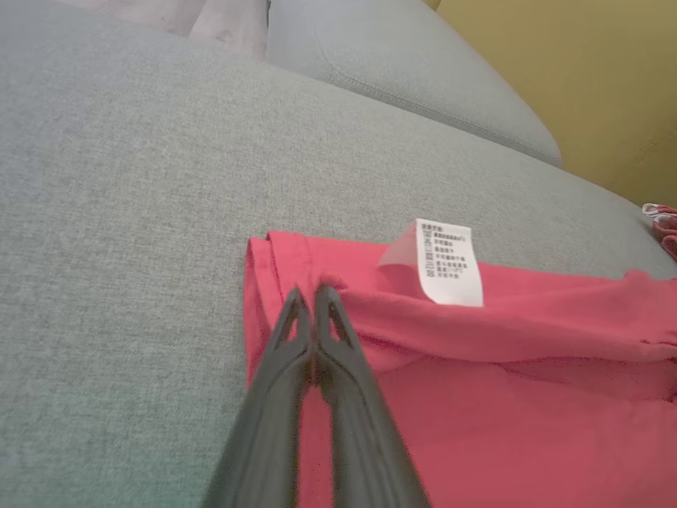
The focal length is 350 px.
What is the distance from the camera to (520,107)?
0.730 m

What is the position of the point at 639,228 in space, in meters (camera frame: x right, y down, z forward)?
(0.375, -0.031, 0.446)

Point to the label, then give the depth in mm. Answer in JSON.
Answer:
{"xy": [449, 263], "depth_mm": 135}

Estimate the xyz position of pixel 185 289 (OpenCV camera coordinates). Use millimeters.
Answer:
(-65, 15, 141)

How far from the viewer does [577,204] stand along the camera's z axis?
38.9cm

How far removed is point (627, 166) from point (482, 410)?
0.749 m

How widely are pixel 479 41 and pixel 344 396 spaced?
1328mm

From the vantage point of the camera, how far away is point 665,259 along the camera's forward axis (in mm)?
405

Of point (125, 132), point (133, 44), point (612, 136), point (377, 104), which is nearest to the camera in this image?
point (125, 132)

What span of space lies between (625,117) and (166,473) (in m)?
0.891

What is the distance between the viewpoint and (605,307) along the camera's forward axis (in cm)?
22.0

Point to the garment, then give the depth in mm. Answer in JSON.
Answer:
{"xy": [530, 395], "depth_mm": 179}

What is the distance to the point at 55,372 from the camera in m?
0.105

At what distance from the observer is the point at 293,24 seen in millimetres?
735

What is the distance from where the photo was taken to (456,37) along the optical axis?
3.199 ft

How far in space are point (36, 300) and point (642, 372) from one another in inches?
12.72

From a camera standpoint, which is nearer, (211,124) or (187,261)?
(187,261)

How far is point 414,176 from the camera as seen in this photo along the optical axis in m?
0.273

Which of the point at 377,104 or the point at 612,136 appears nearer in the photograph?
the point at 377,104
